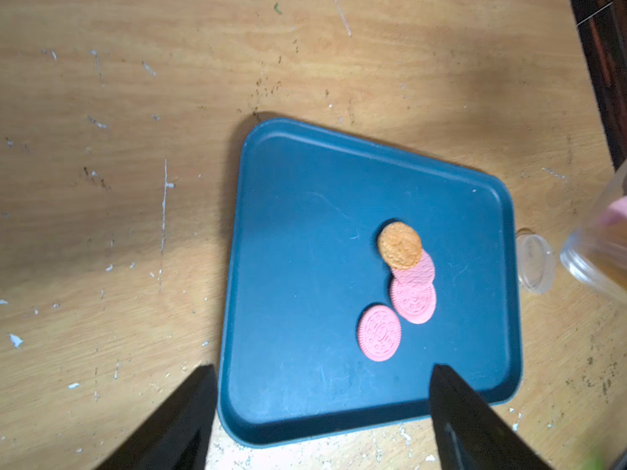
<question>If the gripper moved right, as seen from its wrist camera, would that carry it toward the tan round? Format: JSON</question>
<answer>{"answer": "yes"}</answer>
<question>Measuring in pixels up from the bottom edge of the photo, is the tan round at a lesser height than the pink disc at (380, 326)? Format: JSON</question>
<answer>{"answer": "no"}</answer>
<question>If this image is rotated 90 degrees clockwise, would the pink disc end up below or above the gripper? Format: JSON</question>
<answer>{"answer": "below"}</answer>
